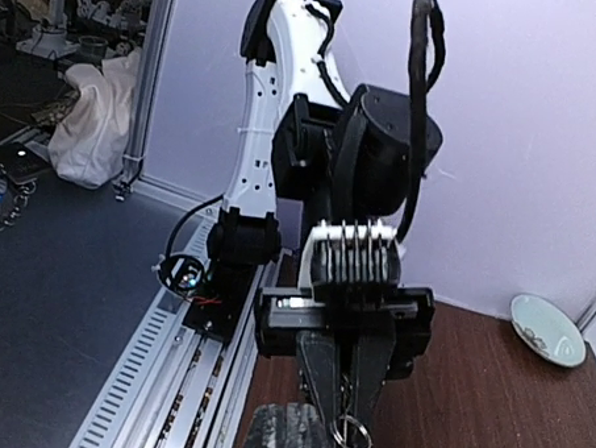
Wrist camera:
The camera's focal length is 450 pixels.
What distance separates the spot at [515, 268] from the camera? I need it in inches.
Looks like 32.8 inches.
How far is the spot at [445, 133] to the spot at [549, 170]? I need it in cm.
Somewhere around 21.7 centimeters.
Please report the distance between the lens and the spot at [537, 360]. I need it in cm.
That's 72.9 centimeters.
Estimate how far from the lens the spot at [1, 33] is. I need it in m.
3.122 meters, roughly.
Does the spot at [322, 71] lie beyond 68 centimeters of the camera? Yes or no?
no
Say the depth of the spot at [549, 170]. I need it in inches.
Its depth is about 28.3 inches.
